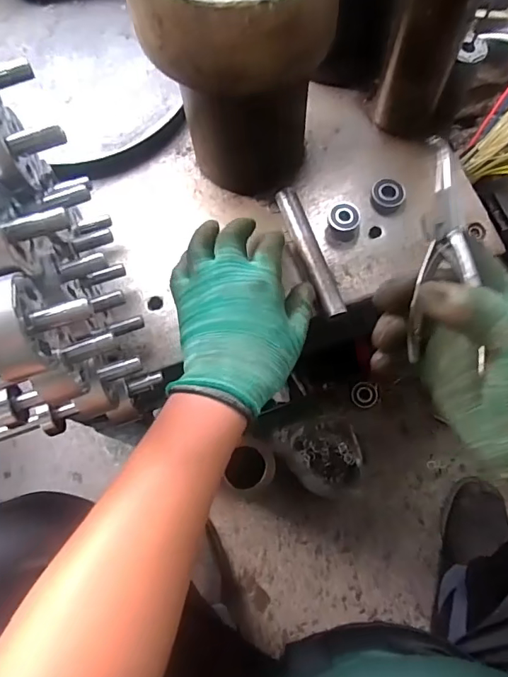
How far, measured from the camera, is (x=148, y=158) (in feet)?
1.66

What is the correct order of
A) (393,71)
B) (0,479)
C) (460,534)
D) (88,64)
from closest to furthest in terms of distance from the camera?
(393,71) < (88,64) < (460,534) < (0,479)

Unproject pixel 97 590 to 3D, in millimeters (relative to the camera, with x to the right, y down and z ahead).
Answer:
(-95, 156, 306)

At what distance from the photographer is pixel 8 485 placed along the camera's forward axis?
0.84 metres

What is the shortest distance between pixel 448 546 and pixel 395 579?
103mm

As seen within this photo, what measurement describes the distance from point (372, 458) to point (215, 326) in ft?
1.78

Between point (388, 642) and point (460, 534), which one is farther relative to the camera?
point (460, 534)

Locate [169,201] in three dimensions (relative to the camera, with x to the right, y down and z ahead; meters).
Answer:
(-0.084, -0.140, 0.495)

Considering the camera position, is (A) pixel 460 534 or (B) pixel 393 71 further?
(A) pixel 460 534

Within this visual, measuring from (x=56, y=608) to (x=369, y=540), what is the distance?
0.61m

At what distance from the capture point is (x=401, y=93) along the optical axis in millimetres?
458

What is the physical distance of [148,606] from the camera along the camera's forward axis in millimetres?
314

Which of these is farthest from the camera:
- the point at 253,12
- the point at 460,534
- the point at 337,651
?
the point at 460,534

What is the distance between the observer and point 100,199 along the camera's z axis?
49.5 centimetres

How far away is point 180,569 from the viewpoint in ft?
1.09

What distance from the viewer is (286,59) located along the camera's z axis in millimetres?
316

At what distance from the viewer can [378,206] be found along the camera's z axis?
1.568 feet

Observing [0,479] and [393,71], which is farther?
[0,479]

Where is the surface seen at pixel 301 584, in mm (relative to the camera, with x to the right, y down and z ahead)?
(79, 399, 773)

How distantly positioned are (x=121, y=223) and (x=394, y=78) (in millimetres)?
304

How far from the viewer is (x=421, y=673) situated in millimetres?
344

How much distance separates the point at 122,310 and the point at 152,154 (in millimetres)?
174

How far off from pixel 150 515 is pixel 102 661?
0.08m
